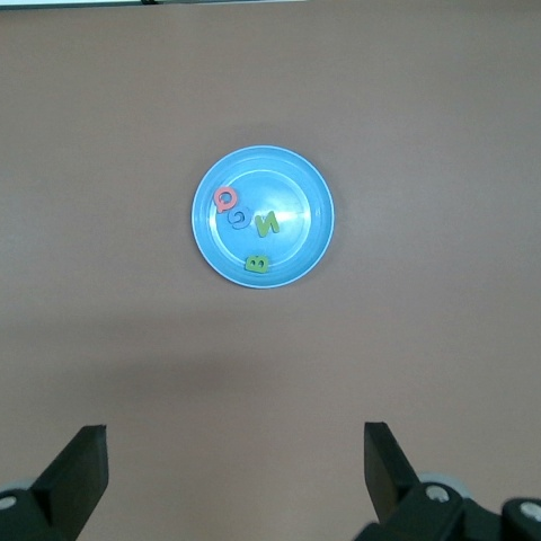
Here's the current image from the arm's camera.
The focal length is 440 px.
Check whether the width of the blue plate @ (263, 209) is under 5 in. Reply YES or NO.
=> NO.
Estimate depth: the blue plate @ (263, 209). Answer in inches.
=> Its depth is about 24.6 in.
